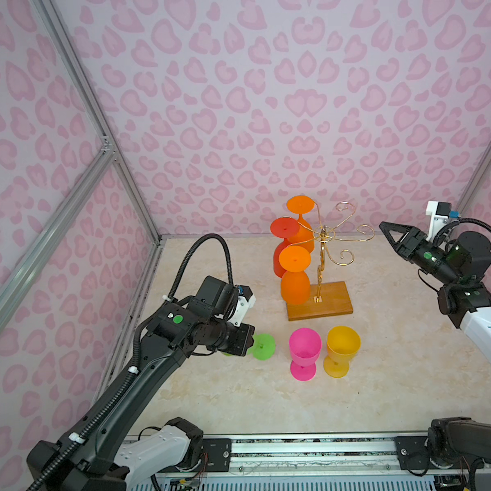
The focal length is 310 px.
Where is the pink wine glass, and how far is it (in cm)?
(305, 343), 82.0 cm
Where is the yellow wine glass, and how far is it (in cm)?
(343, 344), 82.9 cm
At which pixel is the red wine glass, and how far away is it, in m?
(286, 228), 0.778 m
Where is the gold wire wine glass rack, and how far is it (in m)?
(324, 235), 0.788 m
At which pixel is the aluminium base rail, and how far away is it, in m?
(351, 460), 0.745 m
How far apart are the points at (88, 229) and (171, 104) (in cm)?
42.9
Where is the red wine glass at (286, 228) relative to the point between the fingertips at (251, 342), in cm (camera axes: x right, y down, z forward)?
8.3, -27.8, 4.6
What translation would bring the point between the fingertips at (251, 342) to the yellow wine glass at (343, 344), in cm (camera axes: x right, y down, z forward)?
23.7, 3.1, 9.7
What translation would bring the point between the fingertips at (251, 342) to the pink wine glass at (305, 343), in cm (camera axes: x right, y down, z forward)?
13.4, 2.6, 8.8
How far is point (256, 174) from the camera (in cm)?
106.4
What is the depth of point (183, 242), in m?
1.22
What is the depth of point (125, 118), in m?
0.90
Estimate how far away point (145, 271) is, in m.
1.18
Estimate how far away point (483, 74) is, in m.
0.82
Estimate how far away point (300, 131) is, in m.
0.95
